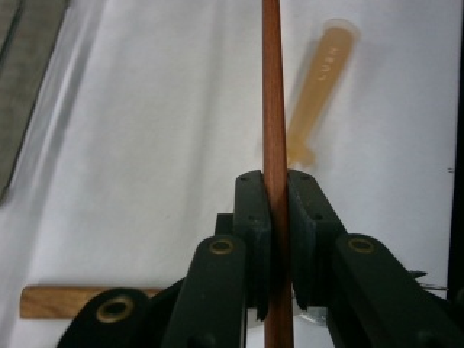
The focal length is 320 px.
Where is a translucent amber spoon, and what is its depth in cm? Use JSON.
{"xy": [340, 38], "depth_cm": 16.7}
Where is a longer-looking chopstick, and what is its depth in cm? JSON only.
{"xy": [279, 319], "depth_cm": 8.2}
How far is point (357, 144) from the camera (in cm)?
16.9
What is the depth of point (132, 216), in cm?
17.1
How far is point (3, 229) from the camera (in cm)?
17.5
